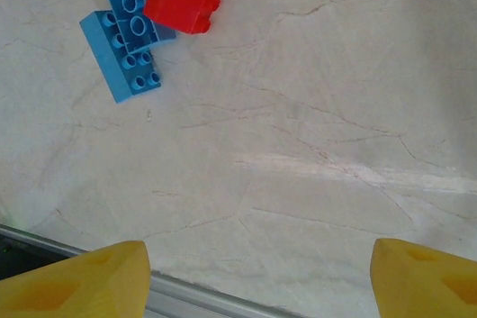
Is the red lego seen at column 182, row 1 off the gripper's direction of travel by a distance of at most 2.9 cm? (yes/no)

no

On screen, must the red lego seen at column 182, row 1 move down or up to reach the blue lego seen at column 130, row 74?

down

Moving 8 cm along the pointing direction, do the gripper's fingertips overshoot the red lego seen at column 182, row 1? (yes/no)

no

